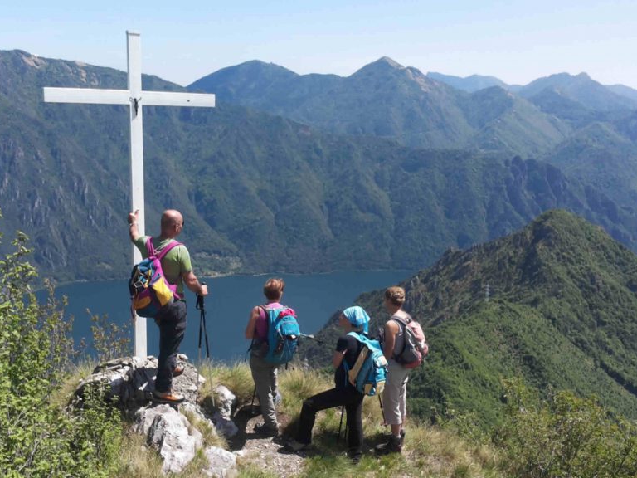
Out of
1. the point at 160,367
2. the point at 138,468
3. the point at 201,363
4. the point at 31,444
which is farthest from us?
the point at 201,363

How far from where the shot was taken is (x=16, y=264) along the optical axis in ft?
15.0

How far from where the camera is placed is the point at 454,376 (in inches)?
2838

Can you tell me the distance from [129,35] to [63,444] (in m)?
5.24

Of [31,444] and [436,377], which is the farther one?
[436,377]

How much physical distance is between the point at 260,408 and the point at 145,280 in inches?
112

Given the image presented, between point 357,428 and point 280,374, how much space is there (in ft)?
8.06

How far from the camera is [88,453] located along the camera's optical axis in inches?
197

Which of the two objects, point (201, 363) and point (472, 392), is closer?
point (201, 363)

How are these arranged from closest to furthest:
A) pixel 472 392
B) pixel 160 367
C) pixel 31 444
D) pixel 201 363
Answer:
1. pixel 31 444
2. pixel 160 367
3. pixel 201 363
4. pixel 472 392

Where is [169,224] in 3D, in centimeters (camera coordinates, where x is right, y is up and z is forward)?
(-165, 16, 663)

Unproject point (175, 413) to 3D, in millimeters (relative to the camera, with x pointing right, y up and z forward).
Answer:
(-1624, -1980, 6809)

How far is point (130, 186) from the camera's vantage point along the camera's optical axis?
330 inches

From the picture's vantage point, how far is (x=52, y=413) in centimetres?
507

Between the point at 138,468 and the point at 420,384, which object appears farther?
the point at 420,384

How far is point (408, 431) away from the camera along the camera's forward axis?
8.15 m

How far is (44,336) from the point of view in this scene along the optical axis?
5512mm

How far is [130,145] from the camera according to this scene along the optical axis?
8286 millimetres

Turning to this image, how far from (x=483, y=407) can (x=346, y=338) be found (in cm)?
6432

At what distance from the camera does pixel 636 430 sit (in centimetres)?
1087

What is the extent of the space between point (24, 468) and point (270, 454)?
132 inches

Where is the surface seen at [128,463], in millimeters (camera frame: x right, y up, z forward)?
(-1829, -2165, 5769)

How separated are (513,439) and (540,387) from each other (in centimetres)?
7397
